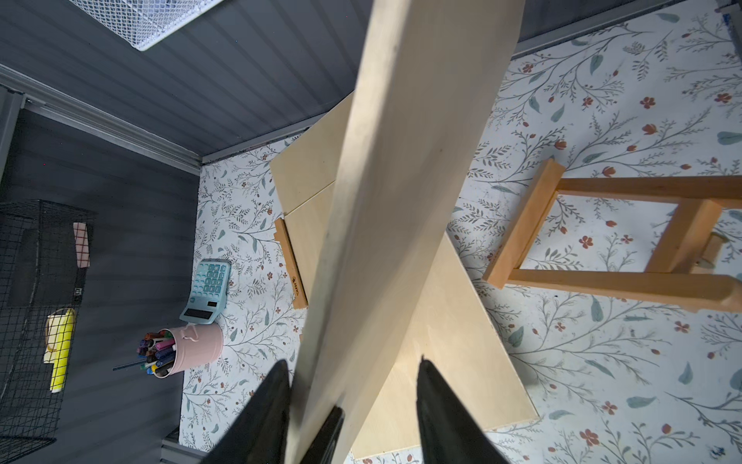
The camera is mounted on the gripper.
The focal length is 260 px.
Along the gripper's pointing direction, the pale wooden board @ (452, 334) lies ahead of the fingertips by two hundred twenty-four millimetres.
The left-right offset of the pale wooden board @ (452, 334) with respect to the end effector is one hundred thirty-eight millimetres right.
